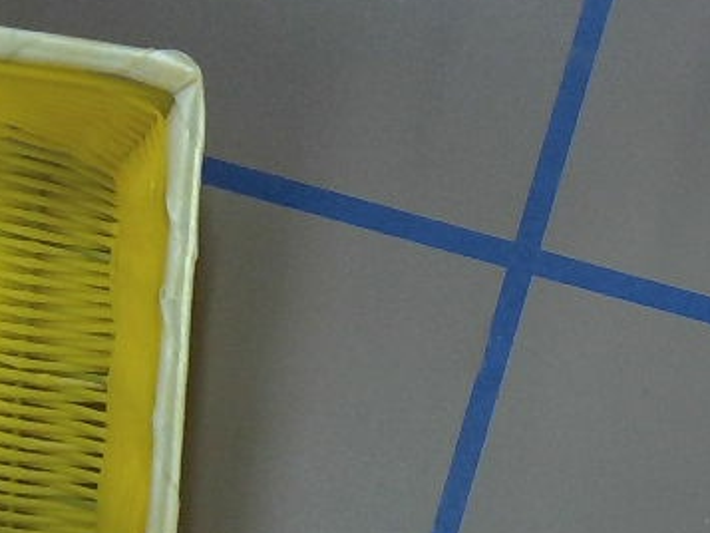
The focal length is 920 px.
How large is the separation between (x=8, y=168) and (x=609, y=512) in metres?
0.26

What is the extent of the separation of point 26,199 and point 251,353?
0.310 feet

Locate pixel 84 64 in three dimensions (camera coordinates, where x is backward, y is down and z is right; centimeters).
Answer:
(-27.5, -5.7, -7.6)

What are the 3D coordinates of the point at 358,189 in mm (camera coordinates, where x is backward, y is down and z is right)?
(-348, -29, 2)

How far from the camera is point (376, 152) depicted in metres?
0.35

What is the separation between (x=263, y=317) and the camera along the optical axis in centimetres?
34.9

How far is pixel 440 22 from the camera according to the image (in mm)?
346

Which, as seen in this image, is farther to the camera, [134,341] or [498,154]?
[498,154]

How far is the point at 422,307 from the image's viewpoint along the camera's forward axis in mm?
348

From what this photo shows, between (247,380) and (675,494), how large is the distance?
6.78 inches

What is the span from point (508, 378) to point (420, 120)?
10.4cm

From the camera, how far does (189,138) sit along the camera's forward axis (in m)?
0.27

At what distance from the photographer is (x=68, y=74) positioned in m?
0.28

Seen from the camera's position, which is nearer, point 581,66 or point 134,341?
point 134,341

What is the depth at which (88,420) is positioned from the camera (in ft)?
1.12

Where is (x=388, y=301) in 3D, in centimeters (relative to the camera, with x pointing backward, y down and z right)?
(-34.8, 1.3, 1.3)

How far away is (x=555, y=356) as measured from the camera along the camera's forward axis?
34.7 centimetres

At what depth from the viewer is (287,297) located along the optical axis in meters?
0.35

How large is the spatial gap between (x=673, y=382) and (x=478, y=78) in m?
0.14

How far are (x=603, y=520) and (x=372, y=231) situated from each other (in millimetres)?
144

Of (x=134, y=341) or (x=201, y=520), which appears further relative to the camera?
(x=201, y=520)
